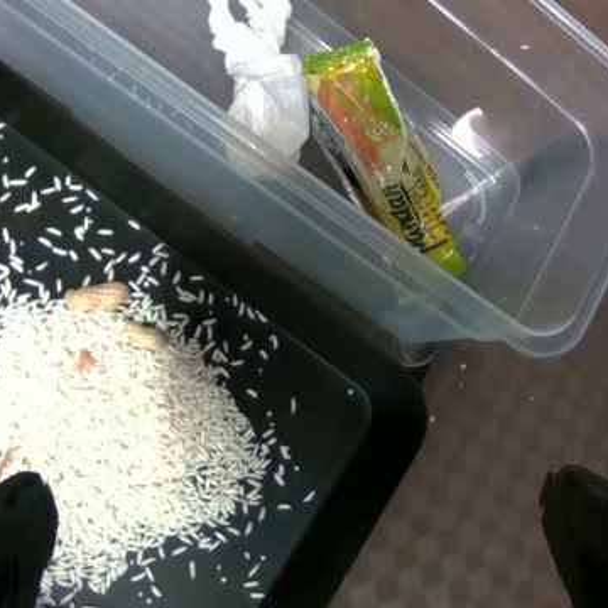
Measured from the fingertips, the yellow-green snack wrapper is 22.0 centimetres away.
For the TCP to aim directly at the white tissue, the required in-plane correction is 1.1 centimetres left and 4.2 centimetres up.
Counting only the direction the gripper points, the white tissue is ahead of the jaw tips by 19.5 centimetres.
